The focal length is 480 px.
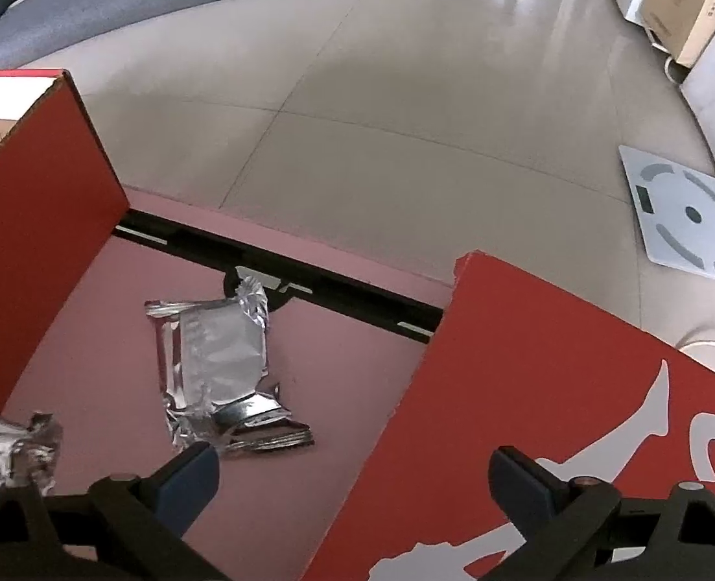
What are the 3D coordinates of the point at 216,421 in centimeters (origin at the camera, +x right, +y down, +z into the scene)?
(-6.3, 5.8, 20.3)

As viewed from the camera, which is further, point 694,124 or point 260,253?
point 694,124

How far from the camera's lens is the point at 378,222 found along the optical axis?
25.08 inches

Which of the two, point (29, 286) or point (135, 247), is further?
point (135, 247)

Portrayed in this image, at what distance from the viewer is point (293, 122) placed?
740mm

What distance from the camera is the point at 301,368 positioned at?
0.249 meters

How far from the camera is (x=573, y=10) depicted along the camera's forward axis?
3.529 ft

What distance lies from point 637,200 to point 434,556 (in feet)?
2.327

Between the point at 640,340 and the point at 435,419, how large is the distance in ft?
0.386

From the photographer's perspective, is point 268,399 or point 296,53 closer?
point 268,399

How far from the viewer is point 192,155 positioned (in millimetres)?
700

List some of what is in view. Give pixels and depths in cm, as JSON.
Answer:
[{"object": "pink desk", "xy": [348, 379], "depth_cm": 24.6}]

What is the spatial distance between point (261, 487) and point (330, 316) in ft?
0.328

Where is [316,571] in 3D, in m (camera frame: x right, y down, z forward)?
(-0.016, 0.106, 0.160)

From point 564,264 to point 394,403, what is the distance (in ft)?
1.530

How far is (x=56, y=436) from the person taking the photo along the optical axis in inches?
4.33

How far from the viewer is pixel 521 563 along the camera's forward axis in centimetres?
5.9

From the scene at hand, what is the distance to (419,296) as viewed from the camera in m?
0.274
